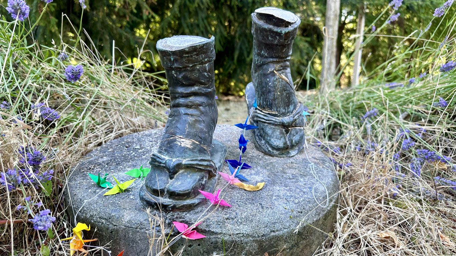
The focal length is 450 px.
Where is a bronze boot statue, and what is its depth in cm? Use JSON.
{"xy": [186, 127], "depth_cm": 79.5}
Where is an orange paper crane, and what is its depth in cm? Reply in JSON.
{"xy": [78, 238], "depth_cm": 71.5}
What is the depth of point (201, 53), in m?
0.766
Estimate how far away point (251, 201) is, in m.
0.788
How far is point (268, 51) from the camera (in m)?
0.933
